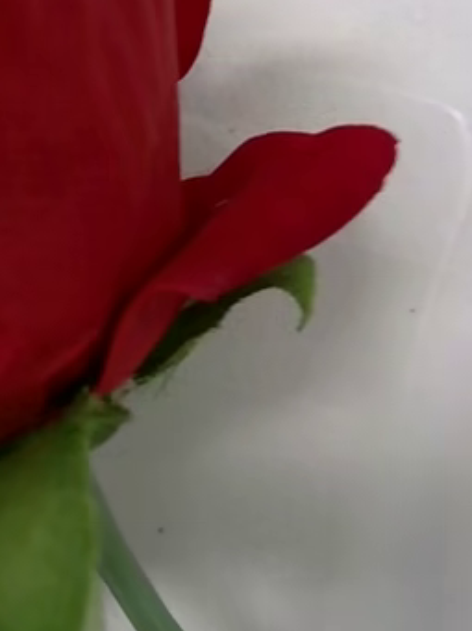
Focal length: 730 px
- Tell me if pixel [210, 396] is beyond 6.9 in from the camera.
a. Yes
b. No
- b. No
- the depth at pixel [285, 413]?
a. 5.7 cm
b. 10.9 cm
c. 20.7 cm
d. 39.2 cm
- b. 10.9 cm
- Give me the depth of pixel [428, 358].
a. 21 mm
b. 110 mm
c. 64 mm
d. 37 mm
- b. 110 mm
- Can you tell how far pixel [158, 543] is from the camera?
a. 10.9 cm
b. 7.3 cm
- a. 10.9 cm
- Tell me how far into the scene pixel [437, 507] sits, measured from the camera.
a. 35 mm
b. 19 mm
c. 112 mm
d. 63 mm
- c. 112 mm
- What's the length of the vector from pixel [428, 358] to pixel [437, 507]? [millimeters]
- 23 mm
